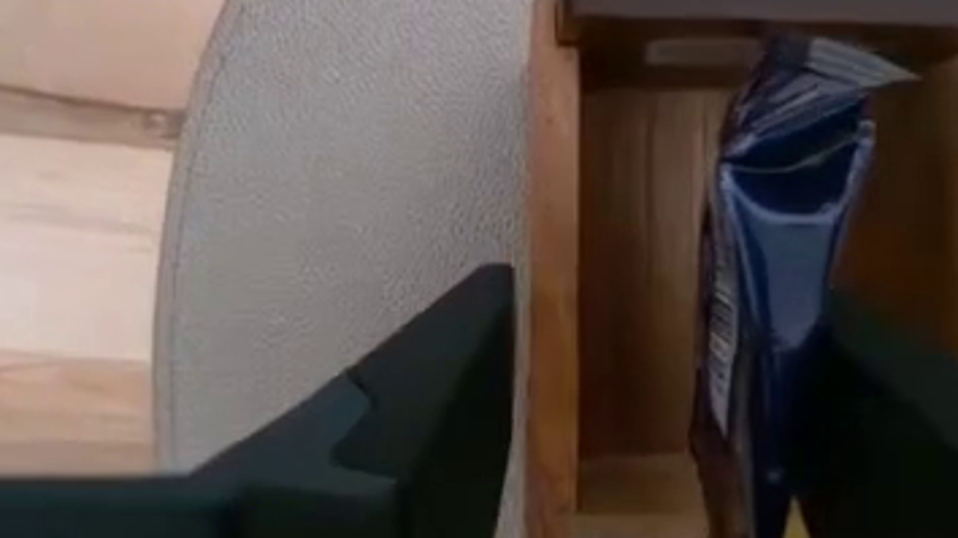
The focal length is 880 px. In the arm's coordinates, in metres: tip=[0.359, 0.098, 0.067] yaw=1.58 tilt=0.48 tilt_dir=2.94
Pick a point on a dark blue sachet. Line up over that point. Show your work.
Dark blue sachet: pixel (775, 298)
Spot straight below the gripper: (578, 293)
Gap right in the picture ≈ 0.006 m
Gap up in the picture ≈ 0.003 m
Picture right, in the arm's axes = (cos(yaw), sin(yaw)) = (cos(1.58), sin(1.58)) = (-0.009, 1.000)
Picture up, in the arm's axes = (-sin(yaw), cos(yaw)) = (-1.000, -0.009)
Move = gap right × picture right + gap up × picture up = 0.006 × (-0.009, 1.000) + 0.003 × (-1.000, -0.009) = (-0.003, 0.006) m
New position = tip + move = (0.359, 0.098) + (-0.003, 0.006) = (0.356, 0.104) m
Length of the move = √((-0.003)² + 0.006²) = 0.007 m
Lined up already (within 0.02 m)? 0.007 < 0.02, so yes
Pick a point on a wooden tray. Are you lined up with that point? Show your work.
Wooden tray: pixel (553, 228)
Spot straight below the gripper: (578, 293)
Gap right in the picture ≈ -0.009 m
Gap up in the picture ≈ 0.011 m
Picture right, in the arm's axes = (cos(yaw), sin(yaw)) = (cos(1.58), sin(1.58)) = (-0.009, 1.000)
Picture up, in the arm's axes = (-sin(yaw), cos(yaw)) = (-1.000, -0.009)
Move = gap right × picture right + gap up × picture up = -0.009 × (-0.009, 1.000) + 0.011 × (-1.000, -0.009) = (-0.011, -0.009) m
New position = tip + move = (0.359, 0.098) + (-0.011, -0.009) = (0.348, 0.089) m
Length of the move = √((-0.011)² + (-0.009)²) = 0.014 m
Lined up (within 0.02 m)? 0.014 < 0.02, so yes
